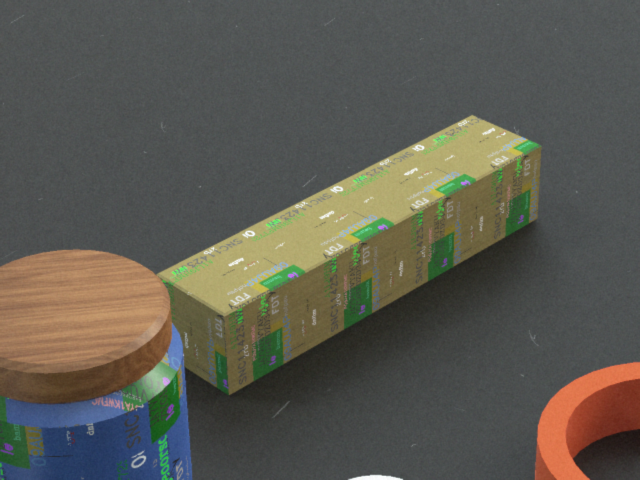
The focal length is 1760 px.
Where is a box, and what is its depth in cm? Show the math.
Pixel: (349, 250)
Edges: (327, 188), (386, 304)
Size in pixels = √((386 - 327)² + (304 - 188)²) = 130 px
Physical size ≈ 5.5 cm
Distance from the camera = focal length · physical size / size in pixels = 1760 · 5.5 / 130 = 74.5 cm
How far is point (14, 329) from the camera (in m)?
0.533
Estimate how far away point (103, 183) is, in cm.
82.9
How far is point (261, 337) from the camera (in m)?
0.686
